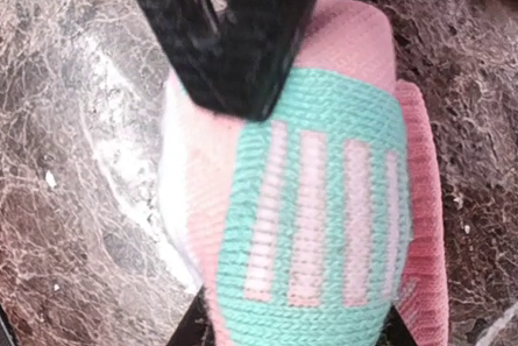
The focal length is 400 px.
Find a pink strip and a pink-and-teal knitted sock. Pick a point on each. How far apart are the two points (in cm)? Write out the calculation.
Pink strip: pixel (259, 277), depth ≈ 5.7 cm
Pink-and-teal knitted sock: pixel (288, 212), depth ≈ 5.7 cm
Gap in the image plane ≈ 1.1 cm
Depth gap = 5.7 - 5.7 = 0.0 cm
Straight-line distance = √(gap in the image plane² + depth gap²) = √(1.1² + 0.0²) = 1.1 cm
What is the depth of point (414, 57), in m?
0.110
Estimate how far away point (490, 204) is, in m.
0.107
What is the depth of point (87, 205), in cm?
10.7
